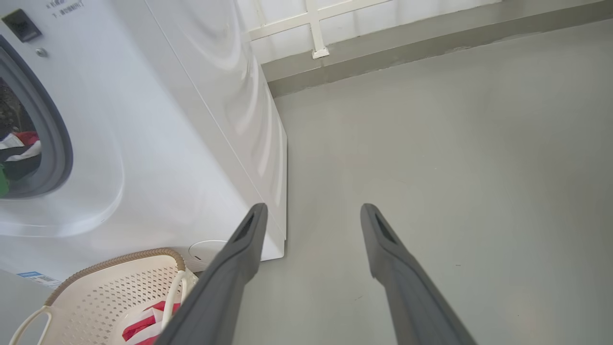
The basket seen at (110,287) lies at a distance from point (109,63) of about four hundred fifty millimetres.
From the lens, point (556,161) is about five hundred four millimetres away.
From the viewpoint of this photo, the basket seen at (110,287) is four hundred fifty-six millimetres away.
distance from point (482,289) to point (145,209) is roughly five hundred fifty-four millimetres
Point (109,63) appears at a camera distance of two hundred five millimetres.
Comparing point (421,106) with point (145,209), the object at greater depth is point (421,106).
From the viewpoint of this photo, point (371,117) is seven hundred eighty-nine millimetres away.
